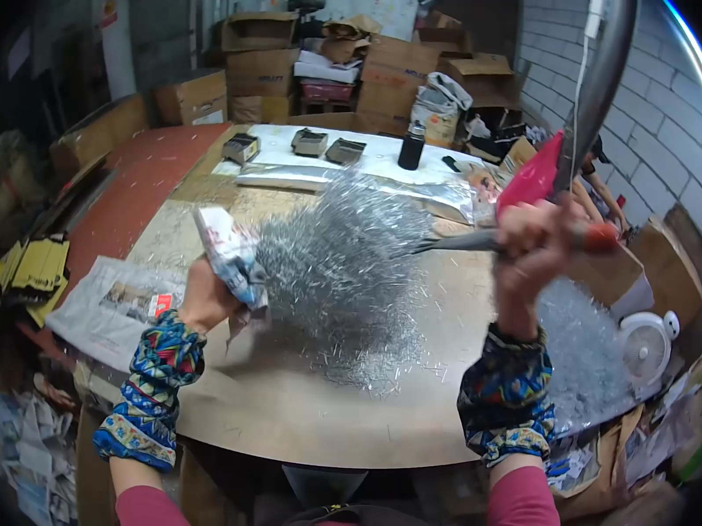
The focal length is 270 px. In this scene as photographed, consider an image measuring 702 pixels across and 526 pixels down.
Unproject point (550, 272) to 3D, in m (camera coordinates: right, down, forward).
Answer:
(0.163, 0.007, 0.177)

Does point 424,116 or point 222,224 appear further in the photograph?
point 424,116

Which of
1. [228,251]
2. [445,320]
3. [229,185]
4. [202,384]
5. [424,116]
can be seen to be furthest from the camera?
[424,116]

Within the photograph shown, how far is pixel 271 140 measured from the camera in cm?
95.0

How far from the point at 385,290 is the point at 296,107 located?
2168 millimetres

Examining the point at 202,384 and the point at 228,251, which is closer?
the point at 228,251

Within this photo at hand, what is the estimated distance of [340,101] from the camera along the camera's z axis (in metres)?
2.00

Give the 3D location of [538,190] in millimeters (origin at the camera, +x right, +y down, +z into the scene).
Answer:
(465, -184, 535)

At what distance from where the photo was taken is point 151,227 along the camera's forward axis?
61.1 cm

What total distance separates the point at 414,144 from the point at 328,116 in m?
1.06

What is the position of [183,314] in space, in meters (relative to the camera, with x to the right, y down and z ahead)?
(-0.203, 0.061, 0.279)

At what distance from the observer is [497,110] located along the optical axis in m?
1.90

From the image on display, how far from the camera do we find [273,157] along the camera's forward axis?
0.87 m

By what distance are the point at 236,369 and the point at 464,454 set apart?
46.5 cm

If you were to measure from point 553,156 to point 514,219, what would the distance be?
1.690 feet

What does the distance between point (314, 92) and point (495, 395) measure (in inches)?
90.54

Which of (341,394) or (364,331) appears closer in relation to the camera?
(341,394)

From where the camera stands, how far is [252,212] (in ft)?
2.33

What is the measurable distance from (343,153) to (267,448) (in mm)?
854

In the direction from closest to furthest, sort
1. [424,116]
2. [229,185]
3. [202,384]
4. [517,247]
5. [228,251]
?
[517,247] → [228,251] → [202,384] → [229,185] → [424,116]

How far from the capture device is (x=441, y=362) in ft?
1.65

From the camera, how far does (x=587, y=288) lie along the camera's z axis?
0.63m

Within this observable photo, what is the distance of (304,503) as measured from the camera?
0.36m
